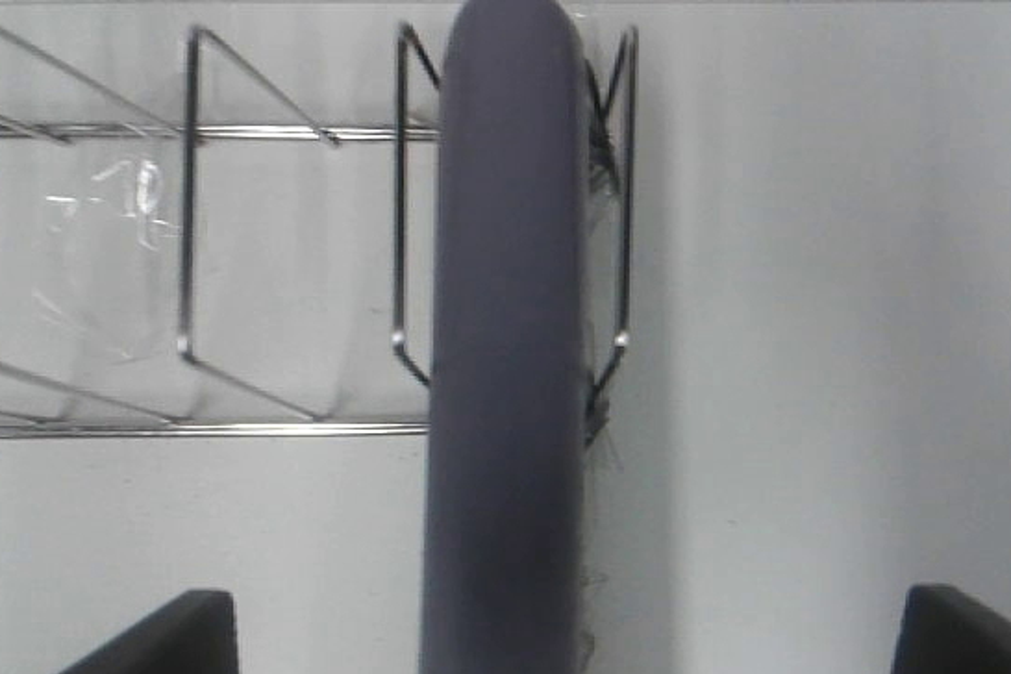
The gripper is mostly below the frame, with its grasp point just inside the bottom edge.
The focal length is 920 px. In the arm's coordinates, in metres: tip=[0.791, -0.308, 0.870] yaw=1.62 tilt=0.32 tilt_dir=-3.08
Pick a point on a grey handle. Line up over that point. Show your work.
Grey handle: pixel (504, 465)
Spot straight below the gripper: (562, 593)
Offset right in the picture ≈ -0.010 m
Offset up in the picture ≈ 0.021 m
Picture right, in the arm's axes = (cos(yaw), sin(yaw)) = (cos(1.62), sin(1.62)) = (-0.049, 0.999)
Picture up, in the arm's axes = (-sin(yaw), cos(yaw)) = (-0.999, -0.049)
Move = offset right × picture right + offset up × picture up = -0.010 × (-0.049, 0.999) + 0.021 × (-0.999, -0.049) = (-0.020, -0.011) m
Goal = tip + move = (0.791, -0.308) + (-0.020, -0.011) = (0.771, -0.319) m
Distance to move = √((-0.020)² + (-0.011)²) = 0.023 m
Lined up already (within 0.02 m)? 0.023 ≥ 0.02, so no
